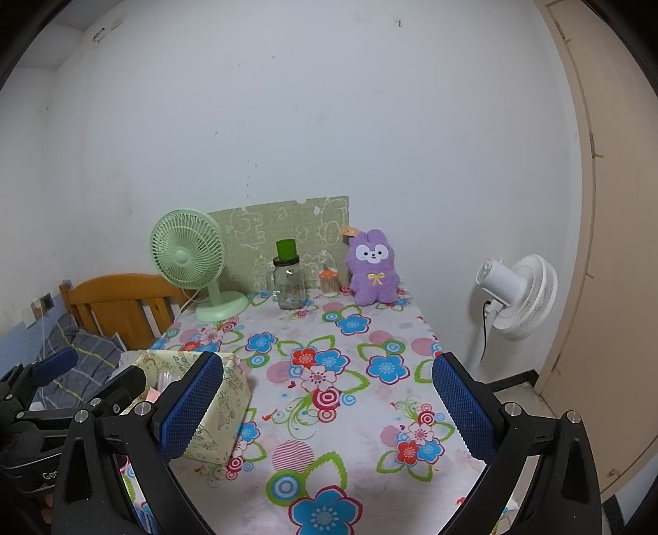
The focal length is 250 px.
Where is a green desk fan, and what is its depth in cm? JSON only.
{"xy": [188, 250], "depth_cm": 53.9}
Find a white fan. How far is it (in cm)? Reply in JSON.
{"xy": [524, 290], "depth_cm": 59.4}
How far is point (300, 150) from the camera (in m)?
0.67
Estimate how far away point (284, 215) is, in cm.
73.9
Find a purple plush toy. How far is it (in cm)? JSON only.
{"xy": [371, 257], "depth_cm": 68.1}
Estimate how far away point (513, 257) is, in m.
0.77
